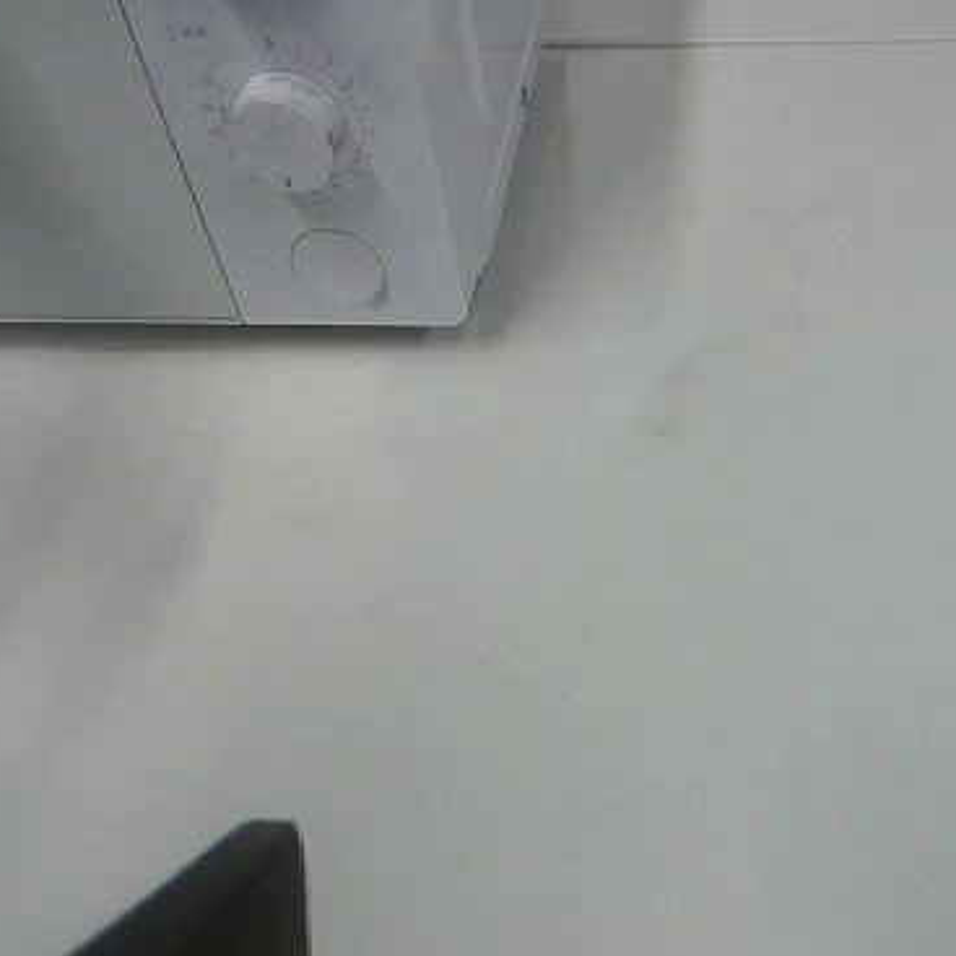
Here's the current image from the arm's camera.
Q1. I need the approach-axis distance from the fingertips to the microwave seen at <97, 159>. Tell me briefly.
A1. The microwave seen at <97, 159>: 15.7 in.

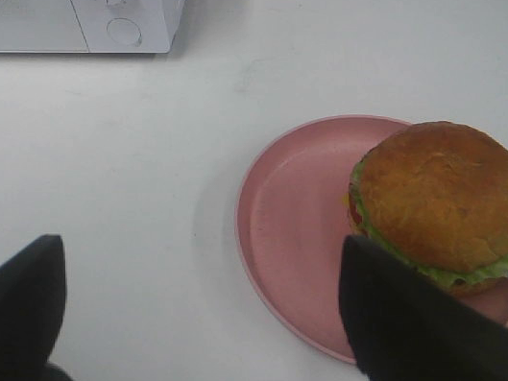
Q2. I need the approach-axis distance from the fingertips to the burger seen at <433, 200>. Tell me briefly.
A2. The burger seen at <433, 200>: 5.8 in.

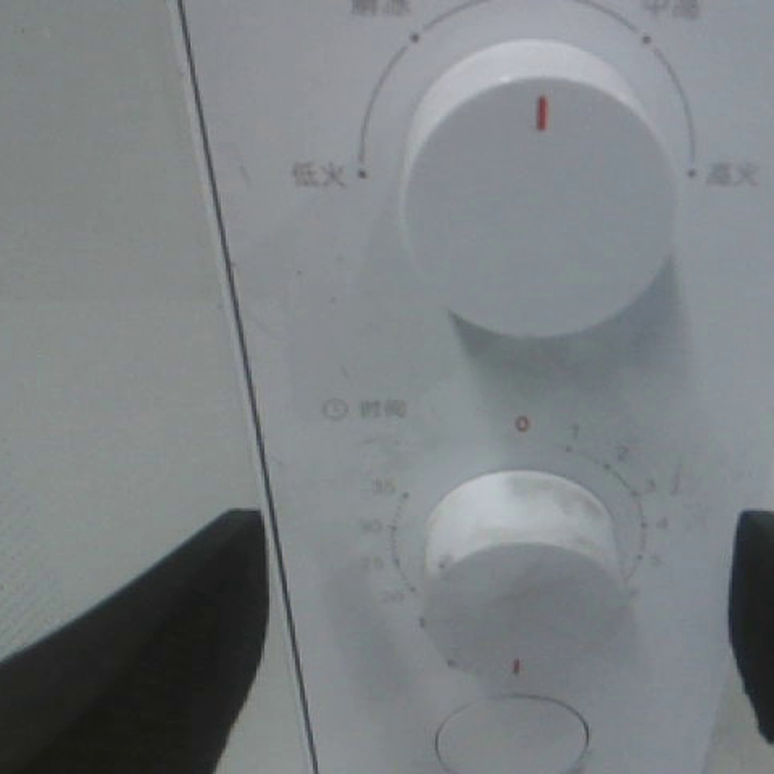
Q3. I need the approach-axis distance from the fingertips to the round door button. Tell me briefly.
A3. The round door button: 1.7 in.

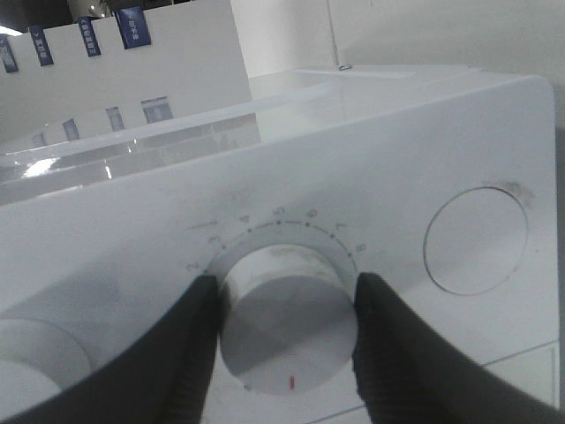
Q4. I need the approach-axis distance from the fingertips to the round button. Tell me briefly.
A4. The round button: 0.8 in.

